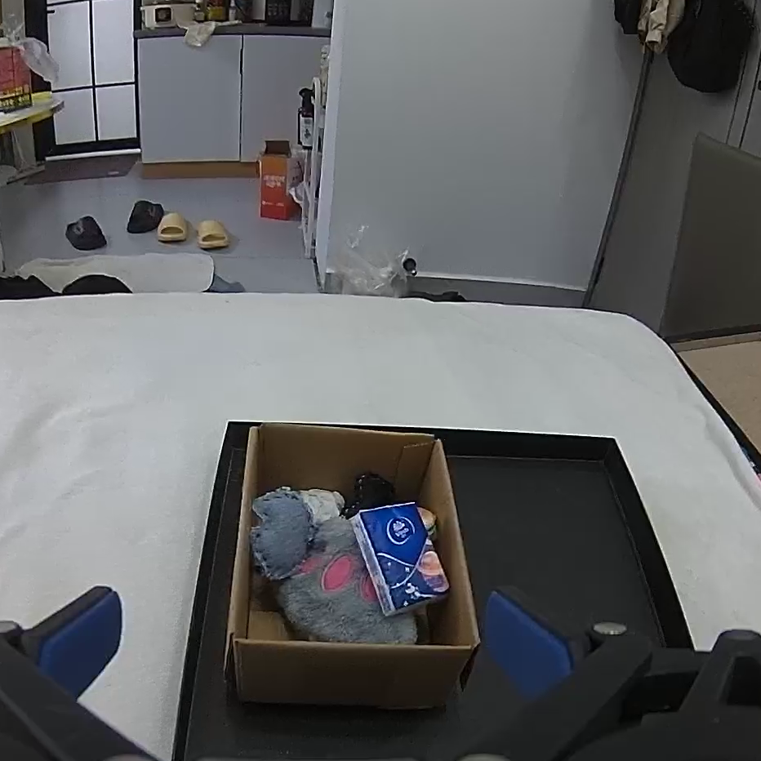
Input: How long is the blue tissue pack at (406, 573), measured along its longest visible side (inches)? Roughly is fine. Spell it out.
Output: three inches
Input: Which object, the brown cardboard box at (279, 669) or the black tray at (551, 514), has more distance to the camera?
Output: the black tray
Input: Estimate the camera's range to the blue tissue pack at (406, 573). Measure in inches. Roughly is fine. Spell it out.
Output: fifteen inches
